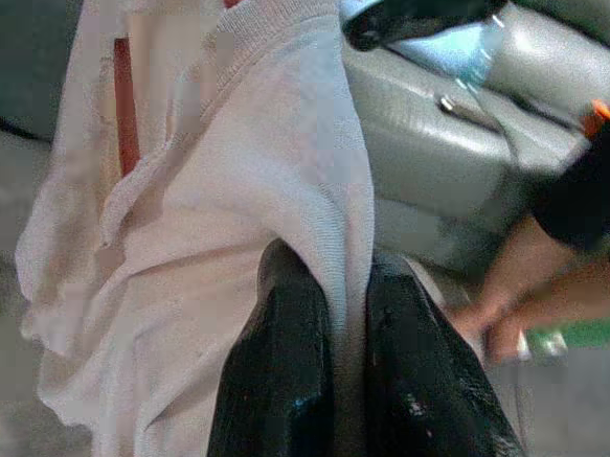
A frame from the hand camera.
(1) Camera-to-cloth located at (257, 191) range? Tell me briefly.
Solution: Roughly 92 mm from the viewpoint.
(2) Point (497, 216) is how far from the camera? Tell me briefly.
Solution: 999 mm from the camera.
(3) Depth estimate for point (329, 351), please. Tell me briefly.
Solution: I'd estimate 63 mm.
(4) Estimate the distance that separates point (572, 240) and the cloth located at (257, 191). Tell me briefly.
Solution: Around 943 mm.
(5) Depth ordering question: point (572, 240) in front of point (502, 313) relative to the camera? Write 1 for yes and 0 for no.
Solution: 1
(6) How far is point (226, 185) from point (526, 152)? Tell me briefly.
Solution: Looks like 988 mm.
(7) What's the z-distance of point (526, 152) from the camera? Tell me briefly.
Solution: Its depth is about 936 mm.
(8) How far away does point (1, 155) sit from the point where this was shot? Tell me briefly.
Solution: 928 mm from the camera.
